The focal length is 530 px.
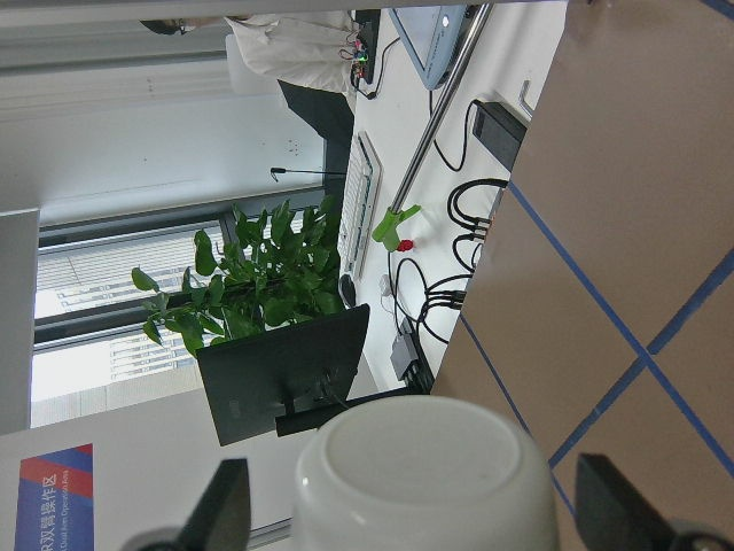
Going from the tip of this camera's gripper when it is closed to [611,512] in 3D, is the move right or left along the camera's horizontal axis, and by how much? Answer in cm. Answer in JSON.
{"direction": "right", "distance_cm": 4.4}

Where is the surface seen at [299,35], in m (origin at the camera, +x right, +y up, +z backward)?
(-0.180, 0.624, -1.385)

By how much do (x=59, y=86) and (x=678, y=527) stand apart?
358.1 centimetres

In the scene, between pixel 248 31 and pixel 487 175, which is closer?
pixel 487 175

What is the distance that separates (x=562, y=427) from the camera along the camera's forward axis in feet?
1.93

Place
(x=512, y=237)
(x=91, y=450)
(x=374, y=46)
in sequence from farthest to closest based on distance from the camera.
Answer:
(x=91, y=450) > (x=374, y=46) > (x=512, y=237)

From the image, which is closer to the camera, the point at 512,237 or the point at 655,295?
the point at 655,295

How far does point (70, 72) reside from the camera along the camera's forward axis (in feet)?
9.97

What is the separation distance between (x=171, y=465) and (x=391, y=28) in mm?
2084

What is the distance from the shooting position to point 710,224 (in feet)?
1.22

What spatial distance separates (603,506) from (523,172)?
0.48 m

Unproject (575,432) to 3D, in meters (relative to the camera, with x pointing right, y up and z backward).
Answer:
(0.219, -0.167, -0.568)

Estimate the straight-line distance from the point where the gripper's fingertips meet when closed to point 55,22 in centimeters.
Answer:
31.7

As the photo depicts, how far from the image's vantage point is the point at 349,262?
1.50 m

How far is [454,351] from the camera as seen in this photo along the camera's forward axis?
2.676ft

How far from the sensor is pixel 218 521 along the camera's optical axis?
117 millimetres

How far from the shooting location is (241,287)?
118.55 inches

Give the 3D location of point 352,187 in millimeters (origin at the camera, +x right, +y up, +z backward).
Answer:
(-41, 216, -1312)

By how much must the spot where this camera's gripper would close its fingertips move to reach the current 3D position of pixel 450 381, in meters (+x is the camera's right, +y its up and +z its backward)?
(0.118, -0.113, -0.698)

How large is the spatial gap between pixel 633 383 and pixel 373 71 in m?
0.85

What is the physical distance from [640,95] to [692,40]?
0.177 ft

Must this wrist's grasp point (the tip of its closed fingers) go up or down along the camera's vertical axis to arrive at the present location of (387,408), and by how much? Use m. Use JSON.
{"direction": "up", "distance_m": 0.025}

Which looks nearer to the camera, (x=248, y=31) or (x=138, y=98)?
(x=248, y=31)

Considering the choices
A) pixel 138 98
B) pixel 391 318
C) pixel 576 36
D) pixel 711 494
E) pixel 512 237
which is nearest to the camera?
pixel 711 494

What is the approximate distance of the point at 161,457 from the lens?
236.3cm

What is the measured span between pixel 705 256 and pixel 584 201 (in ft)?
0.41

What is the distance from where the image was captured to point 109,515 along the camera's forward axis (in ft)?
7.12
